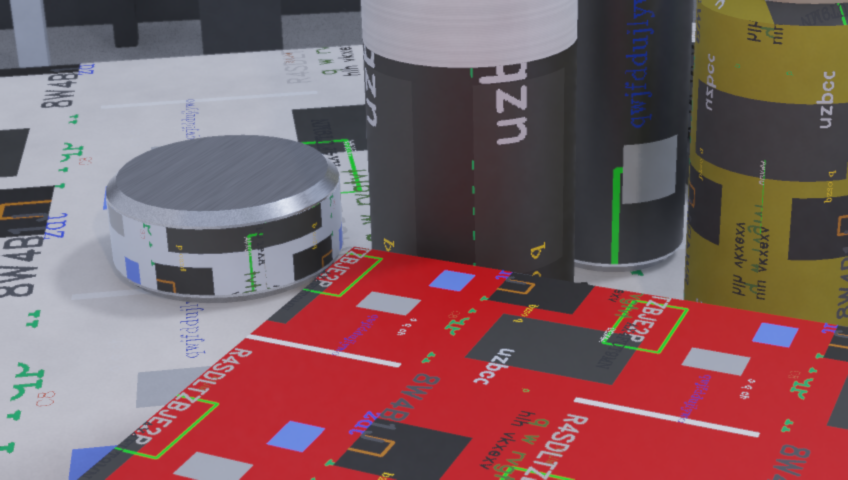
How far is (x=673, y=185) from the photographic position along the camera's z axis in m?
0.552

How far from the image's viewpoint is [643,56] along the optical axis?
52.5cm

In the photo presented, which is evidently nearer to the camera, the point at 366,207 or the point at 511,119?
the point at 511,119

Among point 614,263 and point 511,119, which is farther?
point 614,263

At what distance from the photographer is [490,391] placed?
1.163 ft

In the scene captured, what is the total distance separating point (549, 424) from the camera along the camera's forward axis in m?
0.340

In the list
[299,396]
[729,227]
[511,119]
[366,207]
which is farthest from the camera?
[366,207]

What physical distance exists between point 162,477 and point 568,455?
0.085m

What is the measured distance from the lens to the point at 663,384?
0.355 metres

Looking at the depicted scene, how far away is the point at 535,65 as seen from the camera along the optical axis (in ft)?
1.355

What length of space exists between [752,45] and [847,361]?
106 millimetres

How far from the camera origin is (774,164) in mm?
438

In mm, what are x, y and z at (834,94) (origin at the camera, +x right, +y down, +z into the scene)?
(113, -40, 428)

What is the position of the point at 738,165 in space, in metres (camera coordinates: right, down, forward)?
(0.090, -0.021, 0.445)

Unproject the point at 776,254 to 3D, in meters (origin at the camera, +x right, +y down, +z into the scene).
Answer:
(0.102, 0.004, 0.449)

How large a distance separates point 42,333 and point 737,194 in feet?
0.782

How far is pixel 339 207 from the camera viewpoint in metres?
0.568

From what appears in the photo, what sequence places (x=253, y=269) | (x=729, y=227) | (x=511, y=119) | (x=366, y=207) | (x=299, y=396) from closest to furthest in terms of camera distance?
(x=299, y=396)
(x=511, y=119)
(x=729, y=227)
(x=253, y=269)
(x=366, y=207)

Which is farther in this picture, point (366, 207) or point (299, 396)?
point (366, 207)

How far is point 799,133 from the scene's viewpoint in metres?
0.433

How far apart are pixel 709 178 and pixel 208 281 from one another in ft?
0.596

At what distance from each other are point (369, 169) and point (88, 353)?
13.1cm

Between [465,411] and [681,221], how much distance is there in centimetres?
23.9
